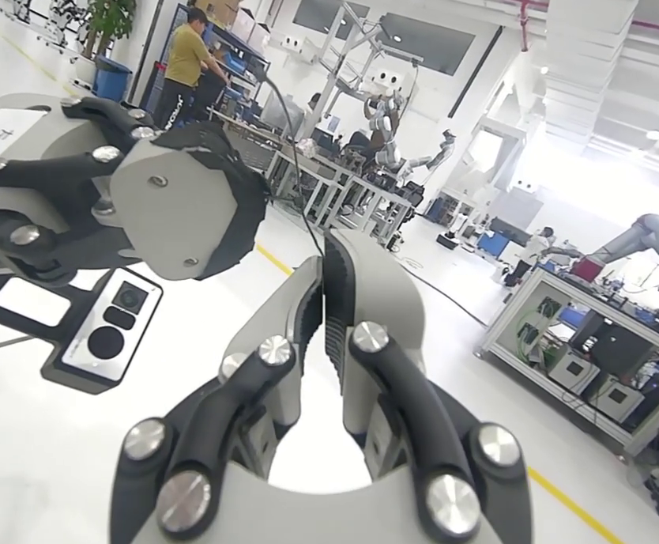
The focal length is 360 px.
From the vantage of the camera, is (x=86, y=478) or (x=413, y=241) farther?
(x=413, y=241)

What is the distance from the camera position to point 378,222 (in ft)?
15.41

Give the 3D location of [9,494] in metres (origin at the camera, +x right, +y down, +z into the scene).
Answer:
(-0.252, 0.174, 0.282)

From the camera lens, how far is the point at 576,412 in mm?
2959

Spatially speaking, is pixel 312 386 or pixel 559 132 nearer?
pixel 312 386

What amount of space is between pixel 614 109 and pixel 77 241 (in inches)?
312.08

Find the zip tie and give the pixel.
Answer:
(291,153)

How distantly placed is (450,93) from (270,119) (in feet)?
11.64

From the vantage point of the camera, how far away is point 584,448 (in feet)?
8.27

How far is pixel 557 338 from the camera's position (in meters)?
3.12

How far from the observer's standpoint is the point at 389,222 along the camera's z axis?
4823 mm

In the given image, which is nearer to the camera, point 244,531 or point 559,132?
point 244,531

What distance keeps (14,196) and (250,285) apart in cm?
225.6

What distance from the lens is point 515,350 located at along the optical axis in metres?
3.08

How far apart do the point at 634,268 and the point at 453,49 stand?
4.62 meters

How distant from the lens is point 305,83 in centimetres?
537.2

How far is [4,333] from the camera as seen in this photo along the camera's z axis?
390 mm

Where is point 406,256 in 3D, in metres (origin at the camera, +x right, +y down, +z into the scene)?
(1.104, -0.245, 5.139)
